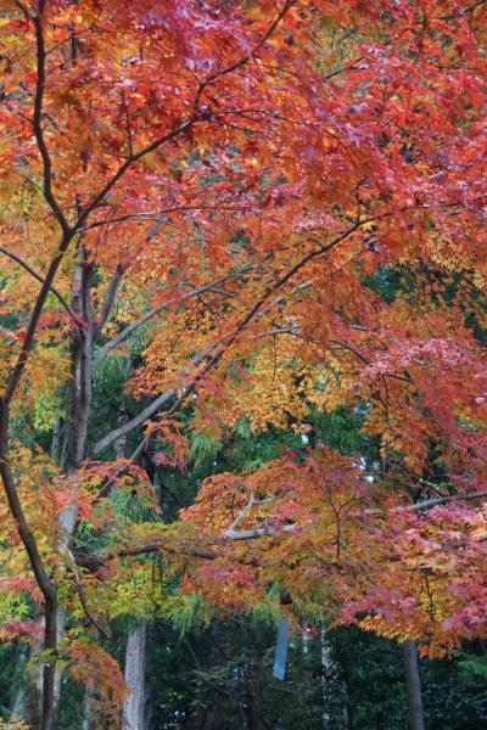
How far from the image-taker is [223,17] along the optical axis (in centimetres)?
268

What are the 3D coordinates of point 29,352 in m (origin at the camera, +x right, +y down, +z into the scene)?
(-0.97, -0.06, 3.41)

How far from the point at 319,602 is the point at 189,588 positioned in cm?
134

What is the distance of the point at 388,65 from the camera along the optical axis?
328 cm

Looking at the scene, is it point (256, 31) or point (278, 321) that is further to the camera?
point (278, 321)

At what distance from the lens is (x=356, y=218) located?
430 centimetres

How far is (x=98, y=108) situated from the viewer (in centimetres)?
303

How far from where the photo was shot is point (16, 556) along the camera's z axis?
4641 mm

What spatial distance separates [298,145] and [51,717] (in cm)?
281

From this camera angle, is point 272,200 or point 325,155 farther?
point 272,200

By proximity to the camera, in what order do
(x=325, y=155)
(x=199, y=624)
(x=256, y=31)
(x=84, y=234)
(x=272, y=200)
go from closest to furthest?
1. (x=256, y=31)
2. (x=325, y=155)
3. (x=272, y=200)
4. (x=84, y=234)
5. (x=199, y=624)

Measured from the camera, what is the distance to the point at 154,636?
46.0ft

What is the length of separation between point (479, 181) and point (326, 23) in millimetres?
1802

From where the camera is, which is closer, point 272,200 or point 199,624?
point 272,200

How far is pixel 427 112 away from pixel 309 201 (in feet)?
3.04

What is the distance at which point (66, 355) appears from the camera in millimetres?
5555

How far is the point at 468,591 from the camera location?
402 cm

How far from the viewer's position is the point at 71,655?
12.1 feet

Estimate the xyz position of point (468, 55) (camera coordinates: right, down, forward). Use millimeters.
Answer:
(1119, -1543, 3748)

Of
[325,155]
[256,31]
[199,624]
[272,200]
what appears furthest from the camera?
[199,624]

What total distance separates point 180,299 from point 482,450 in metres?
2.39

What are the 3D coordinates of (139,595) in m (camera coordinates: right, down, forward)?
(-0.76, 1.69, 5.52)

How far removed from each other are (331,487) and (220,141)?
2.06m
